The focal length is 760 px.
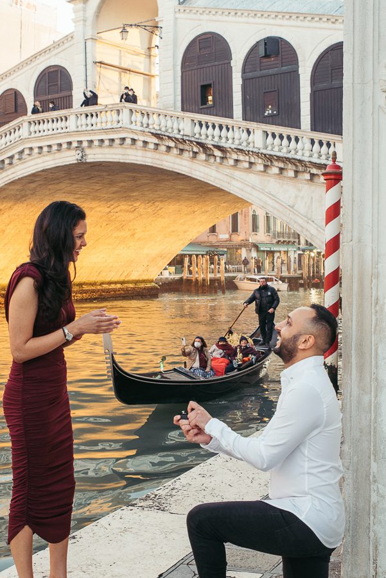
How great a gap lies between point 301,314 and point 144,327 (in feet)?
43.2

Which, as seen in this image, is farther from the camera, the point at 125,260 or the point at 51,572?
the point at 125,260

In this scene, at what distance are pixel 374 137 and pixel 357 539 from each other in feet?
3.82

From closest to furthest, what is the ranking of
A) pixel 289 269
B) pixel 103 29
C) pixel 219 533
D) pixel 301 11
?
pixel 219 533, pixel 301 11, pixel 103 29, pixel 289 269

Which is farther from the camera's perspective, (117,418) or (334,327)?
(117,418)

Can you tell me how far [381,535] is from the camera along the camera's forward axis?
2.15 metres

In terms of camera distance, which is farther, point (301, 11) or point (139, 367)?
point (301, 11)

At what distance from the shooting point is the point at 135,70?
1921 cm

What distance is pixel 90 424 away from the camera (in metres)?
6.62

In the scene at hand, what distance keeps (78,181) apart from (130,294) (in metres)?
7.55

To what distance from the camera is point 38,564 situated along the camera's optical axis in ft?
8.66

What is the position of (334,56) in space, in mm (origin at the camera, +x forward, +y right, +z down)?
(14321, 2661, -4366)

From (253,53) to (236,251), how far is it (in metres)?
27.9

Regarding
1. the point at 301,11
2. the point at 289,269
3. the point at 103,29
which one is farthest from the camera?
the point at 289,269

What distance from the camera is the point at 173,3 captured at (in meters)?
16.3

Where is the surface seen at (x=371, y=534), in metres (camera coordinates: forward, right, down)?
(2.17, 0.52, 0.71)

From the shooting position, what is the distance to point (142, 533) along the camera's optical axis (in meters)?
2.86

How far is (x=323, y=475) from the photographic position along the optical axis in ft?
6.31

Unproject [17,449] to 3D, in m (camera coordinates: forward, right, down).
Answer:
(2.18, -0.51, 0.47)

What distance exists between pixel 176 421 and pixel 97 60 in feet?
56.1

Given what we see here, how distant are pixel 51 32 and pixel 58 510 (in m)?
28.9

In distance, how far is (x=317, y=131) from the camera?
15037mm

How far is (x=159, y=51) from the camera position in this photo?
16.7m
